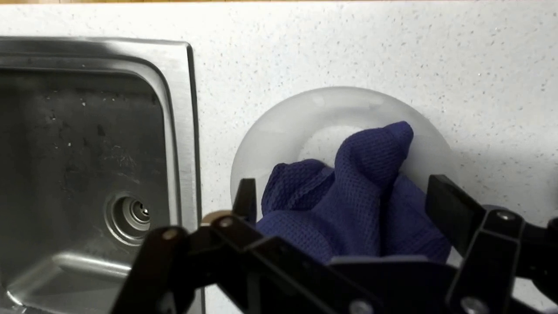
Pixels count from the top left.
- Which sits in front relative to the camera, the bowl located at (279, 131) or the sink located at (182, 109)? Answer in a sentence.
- For the bowl located at (279, 131) versus the sink located at (182, 109), closer to the camera is the bowl.
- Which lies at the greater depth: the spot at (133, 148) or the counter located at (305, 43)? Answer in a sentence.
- Between the spot at (133, 148) and the counter located at (305, 43), the one lying at greater depth is the spot at (133, 148).
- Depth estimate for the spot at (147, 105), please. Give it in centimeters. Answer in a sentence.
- The spot at (147, 105) appears at a camera distance of 55.2 cm.
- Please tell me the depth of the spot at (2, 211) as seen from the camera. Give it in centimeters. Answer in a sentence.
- From where the picture was taken, the spot at (2, 211) is about 60.4 cm away.
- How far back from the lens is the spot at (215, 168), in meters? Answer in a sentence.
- Relative to the camera, the spot at (215, 168) sits at a depth of 0.405 m.
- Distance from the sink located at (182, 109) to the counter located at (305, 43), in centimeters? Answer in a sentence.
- Between the counter located at (305, 43) and the sink located at (182, 109), the distance is 16.9 cm.
